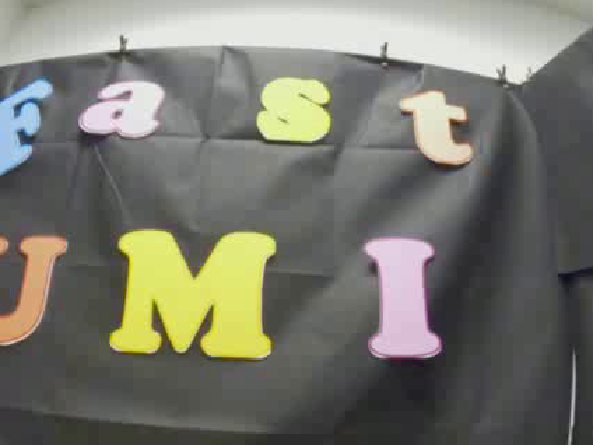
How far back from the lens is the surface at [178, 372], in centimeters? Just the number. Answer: 87.0
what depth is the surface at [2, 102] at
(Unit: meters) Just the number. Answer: 1.164
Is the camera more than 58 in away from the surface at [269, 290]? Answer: No
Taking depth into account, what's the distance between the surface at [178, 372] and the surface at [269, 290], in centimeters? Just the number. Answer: 28.2
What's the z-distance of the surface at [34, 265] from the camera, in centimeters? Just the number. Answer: 96.6
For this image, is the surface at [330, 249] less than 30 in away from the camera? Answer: No
